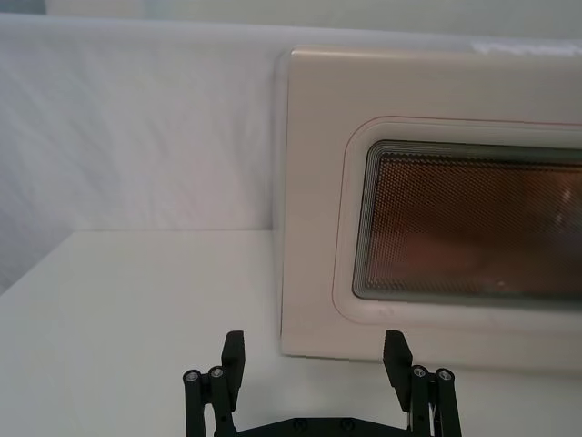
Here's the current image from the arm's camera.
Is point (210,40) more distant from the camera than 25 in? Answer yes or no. no
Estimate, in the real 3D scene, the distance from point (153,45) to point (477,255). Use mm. around 442 mm
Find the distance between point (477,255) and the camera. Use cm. around 28.6 cm
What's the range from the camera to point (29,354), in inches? around 12.4 in
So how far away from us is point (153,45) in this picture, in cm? around 45.3 cm
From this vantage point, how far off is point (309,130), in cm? around 23.1 cm
